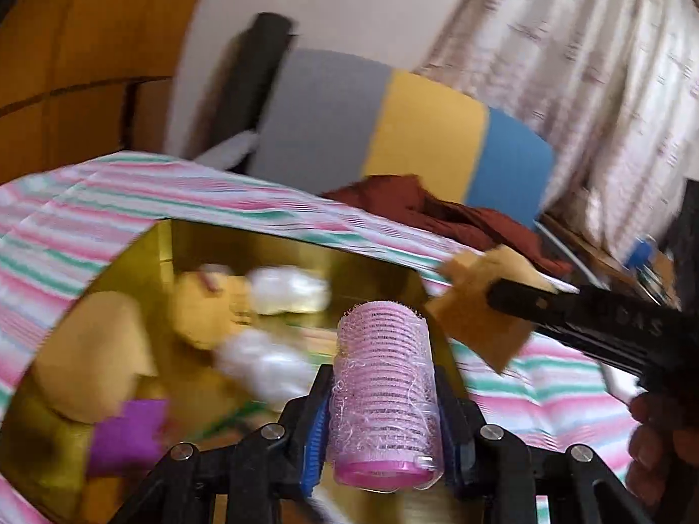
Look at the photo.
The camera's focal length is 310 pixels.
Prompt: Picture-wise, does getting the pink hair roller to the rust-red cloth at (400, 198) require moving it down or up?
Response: up

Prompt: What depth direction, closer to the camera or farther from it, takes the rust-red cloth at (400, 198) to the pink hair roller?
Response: closer

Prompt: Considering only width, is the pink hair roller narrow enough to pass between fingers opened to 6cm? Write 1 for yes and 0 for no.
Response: 1

